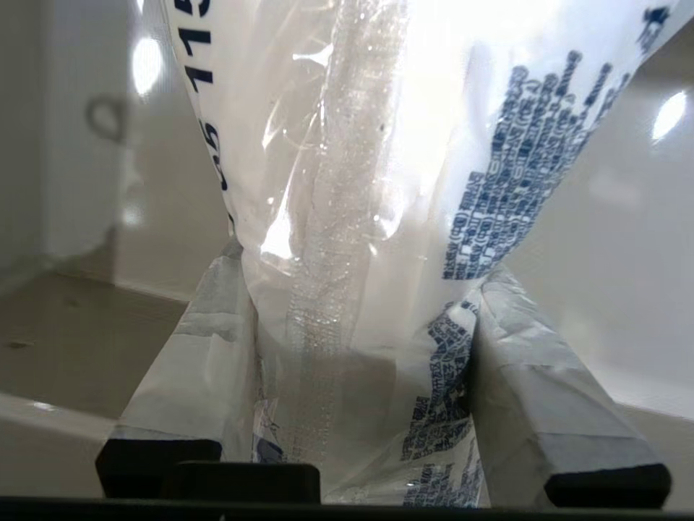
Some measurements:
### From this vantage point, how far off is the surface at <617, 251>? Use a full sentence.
The surface at <617, 251> lies at roughly 0.386 meters from the camera.

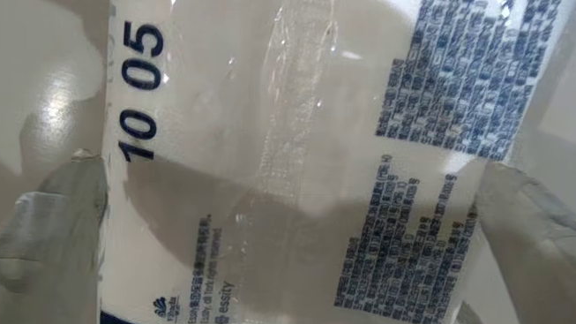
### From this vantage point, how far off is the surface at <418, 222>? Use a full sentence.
The surface at <418, 222> lies at roughly 0.163 meters from the camera.

